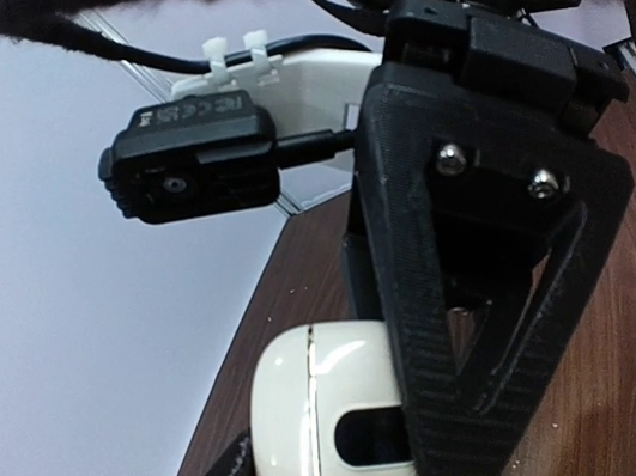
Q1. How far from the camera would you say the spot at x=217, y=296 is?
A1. 28.9 inches

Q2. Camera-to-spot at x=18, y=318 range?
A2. 19.1 inches

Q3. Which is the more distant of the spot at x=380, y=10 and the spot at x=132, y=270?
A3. the spot at x=132, y=270

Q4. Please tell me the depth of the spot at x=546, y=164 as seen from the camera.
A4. 2.9 inches

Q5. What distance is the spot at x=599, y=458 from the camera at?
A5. 7.8 inches

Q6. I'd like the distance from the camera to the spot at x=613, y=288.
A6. 10.5 inches

